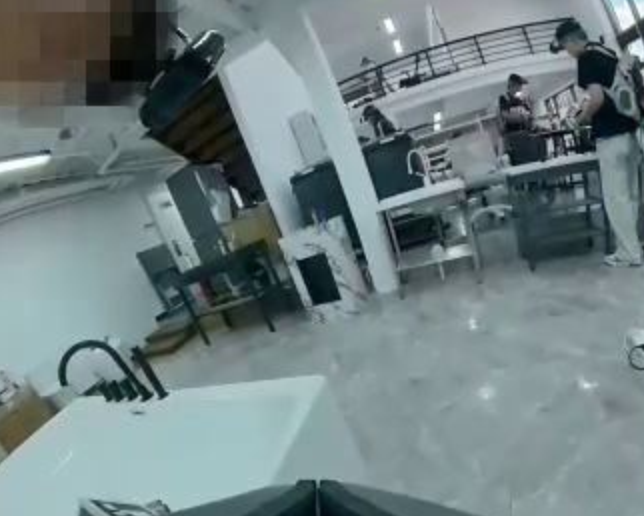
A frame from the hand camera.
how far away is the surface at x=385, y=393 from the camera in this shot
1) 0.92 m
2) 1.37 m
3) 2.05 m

2

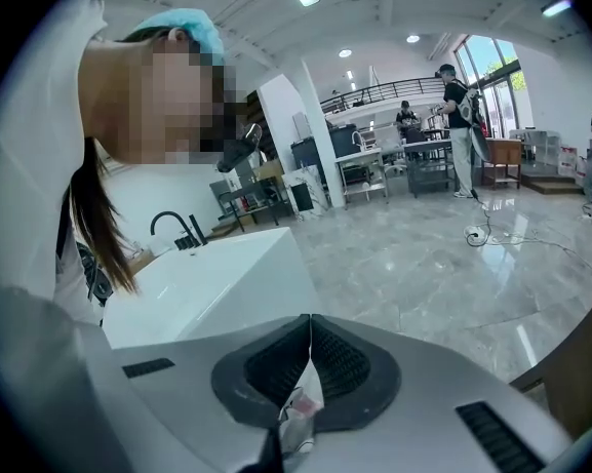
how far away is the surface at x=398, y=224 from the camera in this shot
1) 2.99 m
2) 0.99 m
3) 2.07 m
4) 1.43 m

4

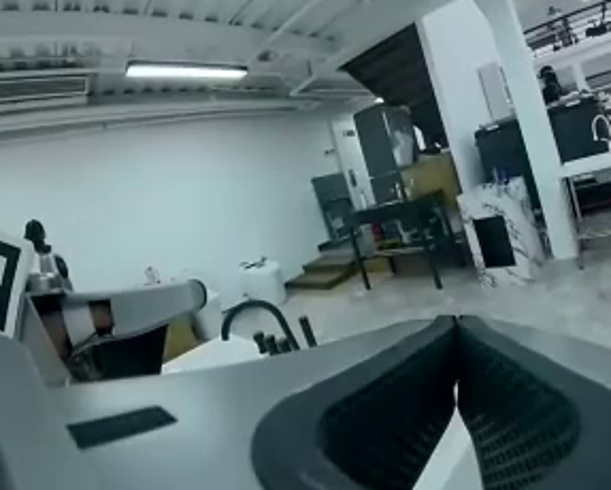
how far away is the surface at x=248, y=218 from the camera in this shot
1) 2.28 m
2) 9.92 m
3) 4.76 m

3

